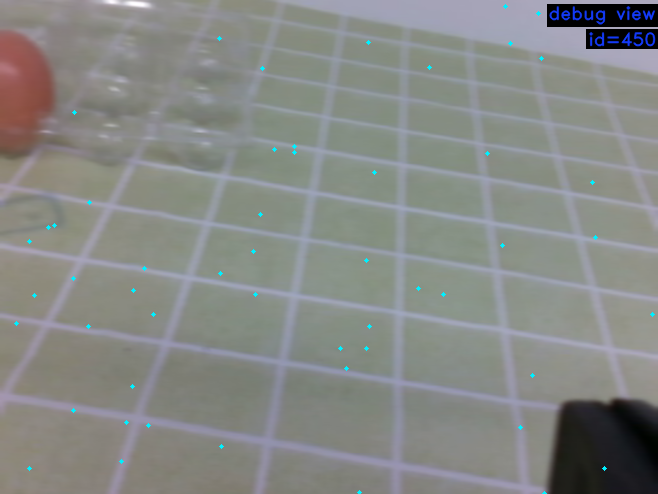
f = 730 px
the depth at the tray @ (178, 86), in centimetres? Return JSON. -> {"estimate_cm": 44.7}
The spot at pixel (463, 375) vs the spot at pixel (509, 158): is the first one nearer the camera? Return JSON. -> {"estimate": true}
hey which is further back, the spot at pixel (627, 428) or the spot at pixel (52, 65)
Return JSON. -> {"estimate": "spot at pixel (52, 65)"}
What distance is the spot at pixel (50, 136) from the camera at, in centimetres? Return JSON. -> {"estimate_cm": 38.4}
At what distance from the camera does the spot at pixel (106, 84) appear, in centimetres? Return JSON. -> {"estimate_cm": 43.0}
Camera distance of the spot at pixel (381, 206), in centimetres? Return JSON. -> {"estimate_cm": 39.0}
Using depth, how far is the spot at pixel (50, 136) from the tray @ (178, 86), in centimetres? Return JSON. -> {"estimate_cm": 9.2}
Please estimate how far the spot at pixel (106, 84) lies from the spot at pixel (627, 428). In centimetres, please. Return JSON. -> {"estimate_cm": 38.8}
